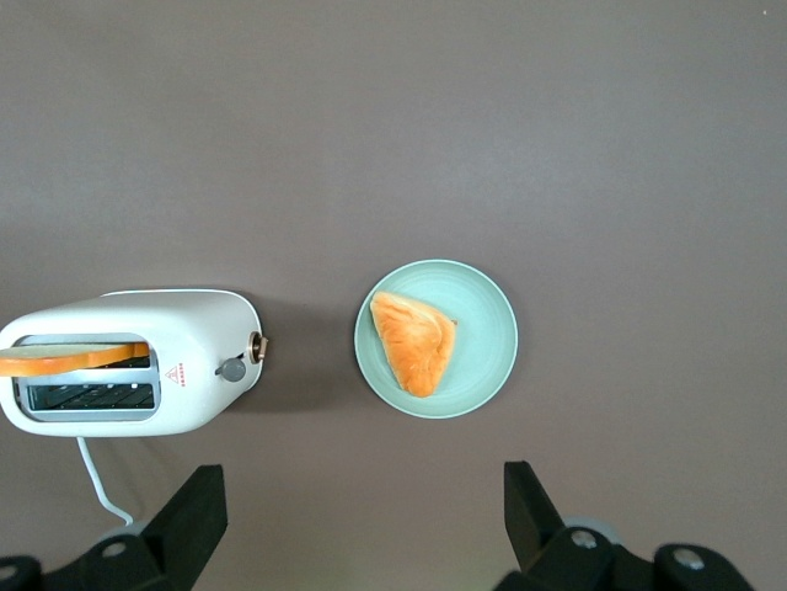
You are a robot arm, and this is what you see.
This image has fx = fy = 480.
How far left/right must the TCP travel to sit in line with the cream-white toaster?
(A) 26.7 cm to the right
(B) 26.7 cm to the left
(B) 26.7 cm to the left
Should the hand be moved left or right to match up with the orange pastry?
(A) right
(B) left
(A) right
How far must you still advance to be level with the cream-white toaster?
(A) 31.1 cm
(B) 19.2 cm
(A) 31.1 cm
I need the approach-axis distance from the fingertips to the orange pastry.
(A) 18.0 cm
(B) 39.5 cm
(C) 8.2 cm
(B) 39.5 cm
